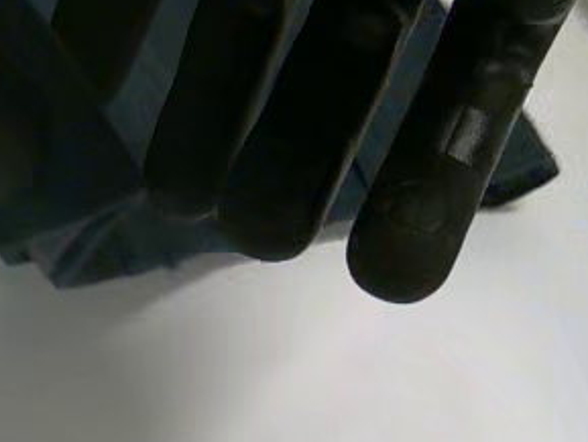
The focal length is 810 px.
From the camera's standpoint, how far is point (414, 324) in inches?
12.90

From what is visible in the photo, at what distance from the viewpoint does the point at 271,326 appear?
0.275 m

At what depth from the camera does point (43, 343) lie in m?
0.215

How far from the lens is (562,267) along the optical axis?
0.435 meters

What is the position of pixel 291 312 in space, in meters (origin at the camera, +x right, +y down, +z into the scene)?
(-0.001, 0.033, 0.286)

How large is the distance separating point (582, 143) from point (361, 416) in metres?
0.337

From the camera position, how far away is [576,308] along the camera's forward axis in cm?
42.1

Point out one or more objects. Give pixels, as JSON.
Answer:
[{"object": "bunched cloth", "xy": [64, 235]}]

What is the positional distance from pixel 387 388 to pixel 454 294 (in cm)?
7.6

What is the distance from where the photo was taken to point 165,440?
0.223 m

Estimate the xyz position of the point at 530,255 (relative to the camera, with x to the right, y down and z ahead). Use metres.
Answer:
(0.114, 0.018, 0.419)

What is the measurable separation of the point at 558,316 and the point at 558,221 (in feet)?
0.252

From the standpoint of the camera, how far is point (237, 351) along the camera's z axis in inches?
10.22

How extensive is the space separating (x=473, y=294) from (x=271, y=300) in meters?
0.120

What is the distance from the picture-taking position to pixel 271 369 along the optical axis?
0.264 metres
